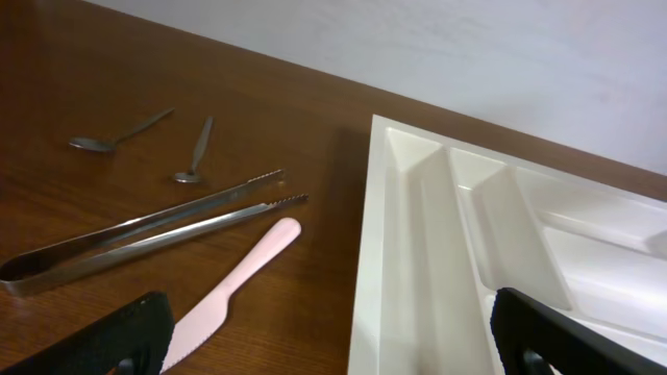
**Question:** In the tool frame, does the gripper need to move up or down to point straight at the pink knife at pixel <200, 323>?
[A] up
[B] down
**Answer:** B

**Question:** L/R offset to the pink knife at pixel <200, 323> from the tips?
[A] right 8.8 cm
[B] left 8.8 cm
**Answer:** B

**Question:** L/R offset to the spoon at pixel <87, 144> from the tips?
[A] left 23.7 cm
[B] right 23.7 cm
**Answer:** A

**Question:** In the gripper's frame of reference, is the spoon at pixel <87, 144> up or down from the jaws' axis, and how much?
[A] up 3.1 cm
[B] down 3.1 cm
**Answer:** B

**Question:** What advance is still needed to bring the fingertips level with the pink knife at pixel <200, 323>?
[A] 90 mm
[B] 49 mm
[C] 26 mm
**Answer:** A

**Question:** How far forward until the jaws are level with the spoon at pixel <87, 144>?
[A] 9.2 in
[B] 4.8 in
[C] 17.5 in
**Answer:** A

